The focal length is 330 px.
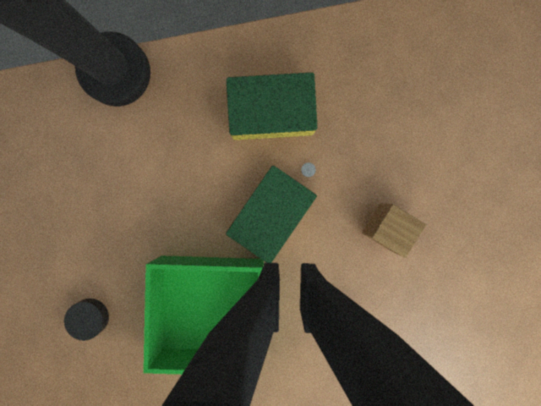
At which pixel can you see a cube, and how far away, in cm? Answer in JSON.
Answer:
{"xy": [394, 228], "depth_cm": 39.9}

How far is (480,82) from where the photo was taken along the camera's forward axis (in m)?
0.442

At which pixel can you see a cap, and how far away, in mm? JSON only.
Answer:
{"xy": [86, 319], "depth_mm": 431}

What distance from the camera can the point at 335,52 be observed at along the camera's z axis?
0.441 m

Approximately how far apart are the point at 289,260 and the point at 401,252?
14.0 cm

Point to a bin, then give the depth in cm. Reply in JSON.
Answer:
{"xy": [188, 304], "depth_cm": 44.5}

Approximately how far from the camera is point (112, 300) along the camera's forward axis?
17.64 inches

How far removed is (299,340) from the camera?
45.0cm

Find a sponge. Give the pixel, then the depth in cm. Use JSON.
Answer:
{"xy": [270, 214], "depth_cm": 41.9}

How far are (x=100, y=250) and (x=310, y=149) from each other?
31.1 cm

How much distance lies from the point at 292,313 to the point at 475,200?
286 millimetres

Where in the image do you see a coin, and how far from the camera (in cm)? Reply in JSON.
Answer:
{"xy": [308, 169], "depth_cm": 44.3}

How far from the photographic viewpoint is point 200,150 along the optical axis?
1.456 feet

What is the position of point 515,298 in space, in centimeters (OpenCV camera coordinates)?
(32.8, 12.8, 44.9)

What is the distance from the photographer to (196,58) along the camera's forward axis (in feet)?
1.446

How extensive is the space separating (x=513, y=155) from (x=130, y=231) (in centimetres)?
51.9

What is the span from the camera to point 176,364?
40.5cm

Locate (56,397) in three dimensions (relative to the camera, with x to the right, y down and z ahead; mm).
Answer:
(-289, 261, 451)

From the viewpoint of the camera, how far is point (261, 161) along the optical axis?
1.457 feet
